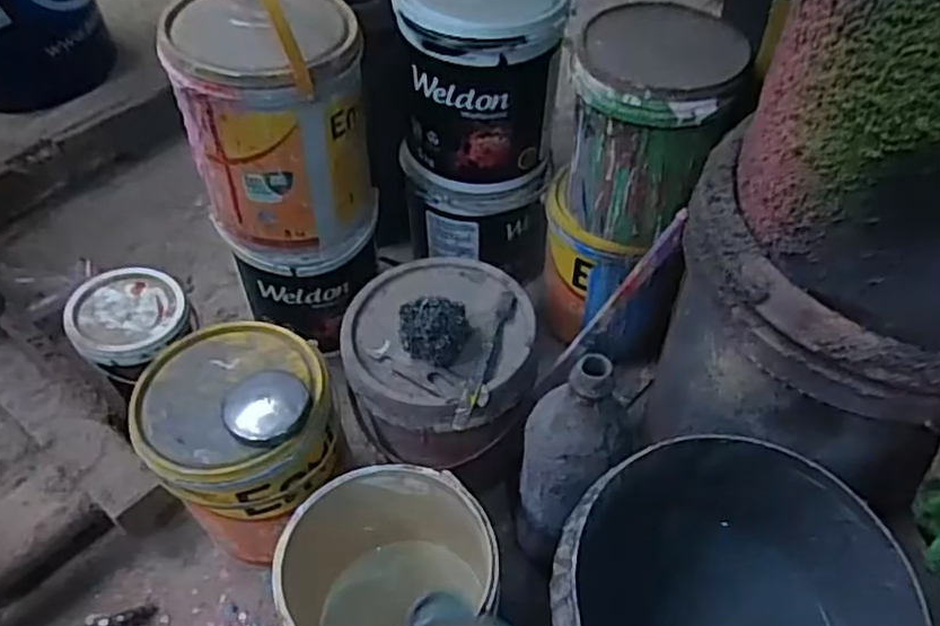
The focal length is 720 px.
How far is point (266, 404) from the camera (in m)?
0.64
